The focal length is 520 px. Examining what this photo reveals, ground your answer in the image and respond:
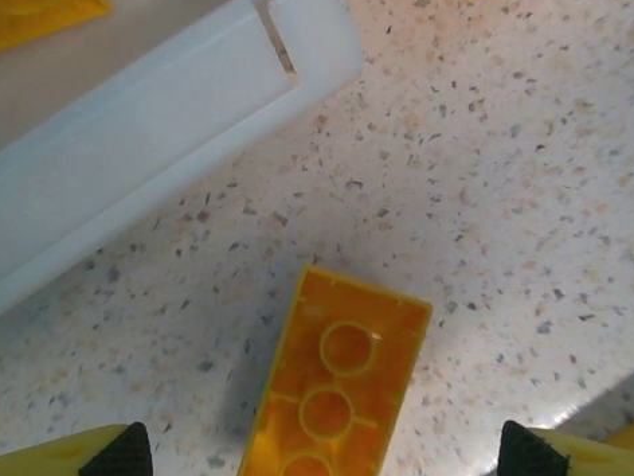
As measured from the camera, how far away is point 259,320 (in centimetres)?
14.1

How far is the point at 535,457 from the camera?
7.9 centimetres

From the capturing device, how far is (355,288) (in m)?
0.119

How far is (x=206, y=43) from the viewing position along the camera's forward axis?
0.322ft

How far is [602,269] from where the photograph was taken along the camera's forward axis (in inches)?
5.60

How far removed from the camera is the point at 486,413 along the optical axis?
141 mm

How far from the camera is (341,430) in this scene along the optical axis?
0.392 ft

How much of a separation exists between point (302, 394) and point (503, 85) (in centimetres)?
9.7

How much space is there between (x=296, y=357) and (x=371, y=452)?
0.094 ft

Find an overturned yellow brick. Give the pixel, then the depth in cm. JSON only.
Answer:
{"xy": [329, 410], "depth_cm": 12.0}

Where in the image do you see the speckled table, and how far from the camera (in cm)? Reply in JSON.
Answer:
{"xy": [560, 140], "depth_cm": 14.3}

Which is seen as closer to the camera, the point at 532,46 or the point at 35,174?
the point at 35,174

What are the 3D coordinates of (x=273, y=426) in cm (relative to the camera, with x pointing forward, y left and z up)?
(12.0, 1.0, -4.4)

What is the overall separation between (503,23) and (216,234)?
0.096m

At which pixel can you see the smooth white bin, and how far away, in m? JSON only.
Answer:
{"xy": [92, 195], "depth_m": 0.105}

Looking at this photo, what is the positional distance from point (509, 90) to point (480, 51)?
1.3 cm

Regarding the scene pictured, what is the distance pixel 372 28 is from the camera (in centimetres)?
14.3

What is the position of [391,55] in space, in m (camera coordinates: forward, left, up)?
(0.143, -0.020, 0.049)

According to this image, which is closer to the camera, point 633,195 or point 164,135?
point 164,135
